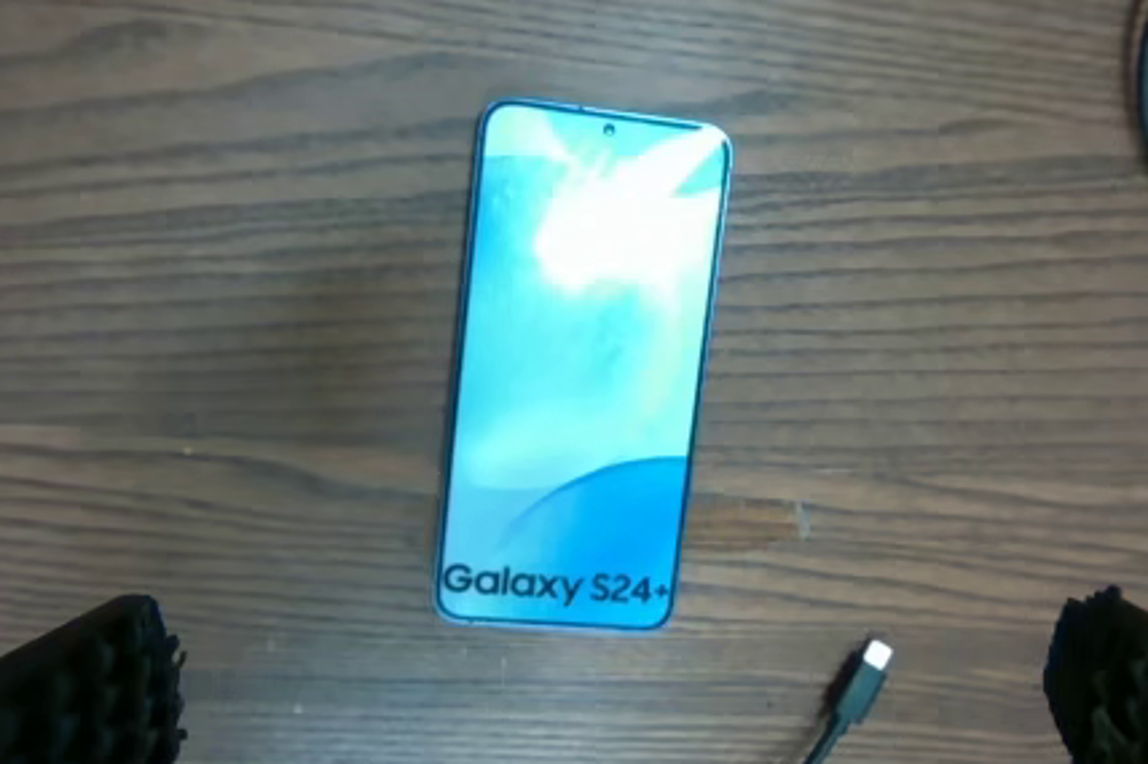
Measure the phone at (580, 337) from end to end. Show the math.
Actual size ≈ 15.7 cm
Edges: (545, 624), (609, 110)
Size in pixels = √((609 - 545)² + (624 - 110)²) = 518 px
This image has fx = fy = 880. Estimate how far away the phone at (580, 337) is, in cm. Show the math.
Depth = focal length · actual size / size in pixels = 880 · 15.7 / 518 = 26.7 cm
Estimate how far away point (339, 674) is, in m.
0.27
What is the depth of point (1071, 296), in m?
0.29
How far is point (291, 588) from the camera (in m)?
0.27
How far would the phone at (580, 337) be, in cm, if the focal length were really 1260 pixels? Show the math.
Depth = focal length · actual size / size in pixels = 1260 · 15.7 / 518 = 38.2 cm
